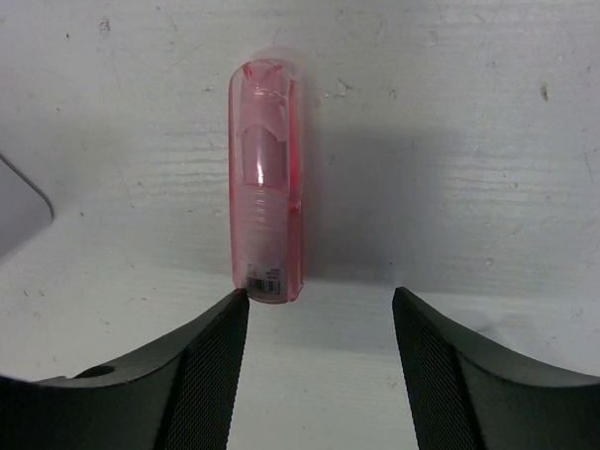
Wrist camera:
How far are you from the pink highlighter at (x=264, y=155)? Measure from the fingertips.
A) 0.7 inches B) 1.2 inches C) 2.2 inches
C) 2.2 inches

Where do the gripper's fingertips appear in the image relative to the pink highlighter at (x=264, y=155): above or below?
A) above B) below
B) below

